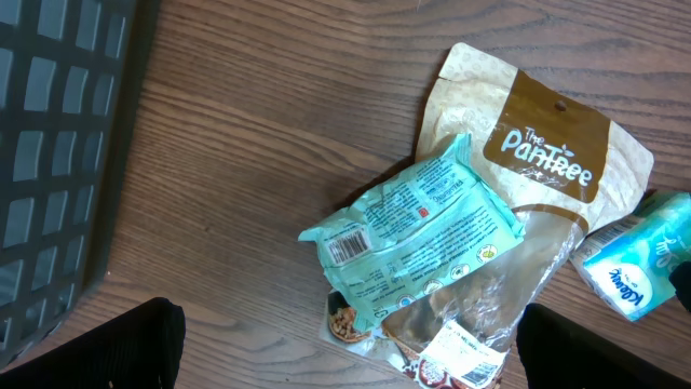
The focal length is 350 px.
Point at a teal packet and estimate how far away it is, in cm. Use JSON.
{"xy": [428, 226], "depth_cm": 21.5}
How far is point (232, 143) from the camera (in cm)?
26.5
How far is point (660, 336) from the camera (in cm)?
25.0
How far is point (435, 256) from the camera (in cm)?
21.3
